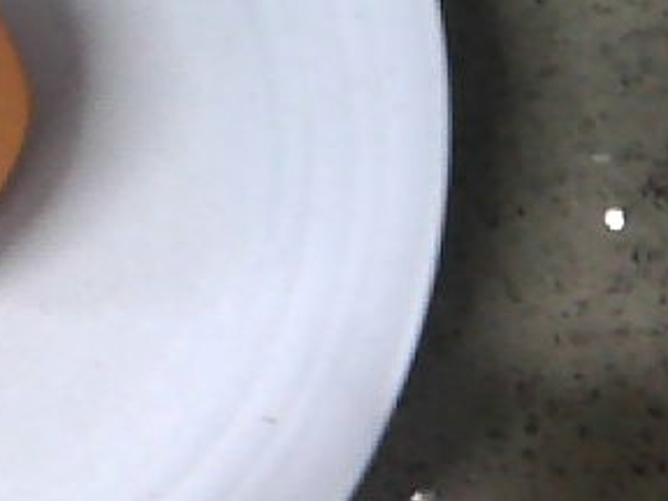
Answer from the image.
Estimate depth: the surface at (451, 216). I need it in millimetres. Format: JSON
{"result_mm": 210}
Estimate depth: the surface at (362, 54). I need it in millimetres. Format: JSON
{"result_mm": 200}
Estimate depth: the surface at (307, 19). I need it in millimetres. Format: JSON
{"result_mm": 212}
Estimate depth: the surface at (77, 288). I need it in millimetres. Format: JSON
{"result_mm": 229}
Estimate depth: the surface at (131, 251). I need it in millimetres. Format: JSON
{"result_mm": 226}
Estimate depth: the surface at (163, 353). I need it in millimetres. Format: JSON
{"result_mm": 221}
